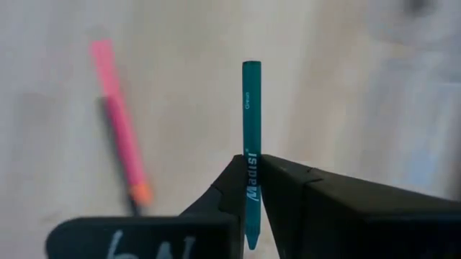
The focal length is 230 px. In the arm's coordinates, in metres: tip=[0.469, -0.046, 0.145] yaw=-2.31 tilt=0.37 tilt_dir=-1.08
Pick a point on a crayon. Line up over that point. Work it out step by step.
Crayon: pixel (251, 155)
Going straight down, the gripper lands at: (223, 144)
Error right in the picture ≈ -0.003 m
Error up in the picture ≈ 0.007 m, ignoring height (the point only appears below the landing spot because of the viewpoint)
Picture right, in the arm's axes = (cos(yaw), sin(yaw)) = (cos(-2.31), sin(-2.31)) = (-0.674, -0.739)
Picture up, in the arm's axes = (-sin(yaw), cos(yaw)) = (0.739, -0.674)
Move = error right × picture right + error up × picture up = -0.003 × (-0.674, -0.739) + 0.007 × (0.739, -0.674) = (0.007, -0.003) m
New position = tip + move = (0.469, -0.046) + (0.007, -0.003) = (0.476, -0.049) m
Distance to move = √(0.007² + (-0.003)²) = 0.008 m
Lined up before moving (within 0.02 m)? 0.008 < 0.02, so yes
